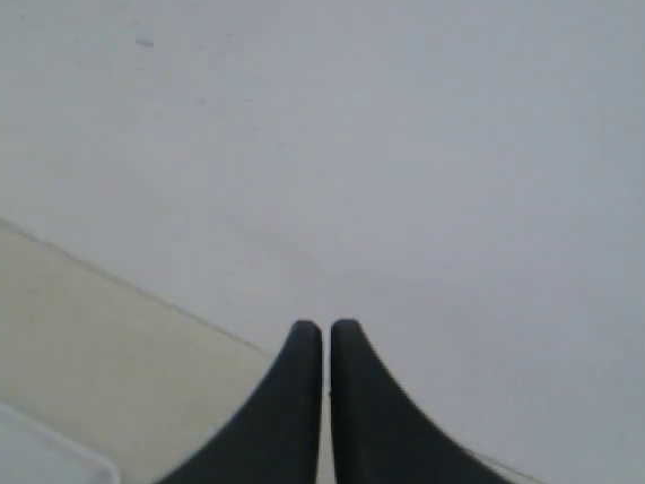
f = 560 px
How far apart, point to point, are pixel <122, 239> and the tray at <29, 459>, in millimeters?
250

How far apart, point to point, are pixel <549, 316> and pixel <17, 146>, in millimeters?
631

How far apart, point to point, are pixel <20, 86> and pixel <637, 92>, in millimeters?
614

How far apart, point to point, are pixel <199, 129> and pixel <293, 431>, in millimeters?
484

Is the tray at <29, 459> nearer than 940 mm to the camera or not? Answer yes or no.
Yes.

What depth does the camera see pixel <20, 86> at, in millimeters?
630

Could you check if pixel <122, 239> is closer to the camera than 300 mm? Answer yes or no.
No.

